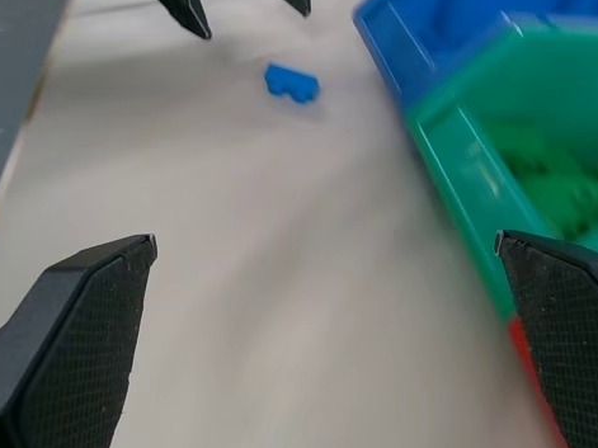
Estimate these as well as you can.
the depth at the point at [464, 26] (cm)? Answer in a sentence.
The point at [464, 26] sits 33 cm from the camera.

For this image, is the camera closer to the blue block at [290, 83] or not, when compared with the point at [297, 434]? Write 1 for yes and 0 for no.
0

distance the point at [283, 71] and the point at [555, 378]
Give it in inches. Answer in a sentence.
As the crow flies, the point at [283, 71] to the point at [555, 378] is 10 in.

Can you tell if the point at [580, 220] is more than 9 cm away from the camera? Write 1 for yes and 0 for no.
1

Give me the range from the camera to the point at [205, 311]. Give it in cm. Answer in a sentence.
From the viewpoint of this photo, the point at [205, 311] is 19 cm away.

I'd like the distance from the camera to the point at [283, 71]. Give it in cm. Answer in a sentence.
Along the camera's viewing axis, the point at [283, 71] is 29 cm out.

